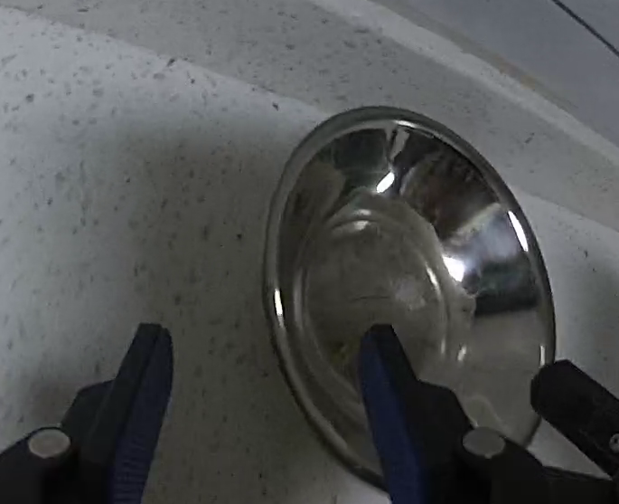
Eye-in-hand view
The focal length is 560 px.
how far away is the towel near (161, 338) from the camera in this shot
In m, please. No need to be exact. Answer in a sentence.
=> I can't tell, because I don't see any towel.
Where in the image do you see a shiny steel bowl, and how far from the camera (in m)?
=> (411, 280), 0.20 m
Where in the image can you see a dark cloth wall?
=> I can't see the dark cloth wall here.
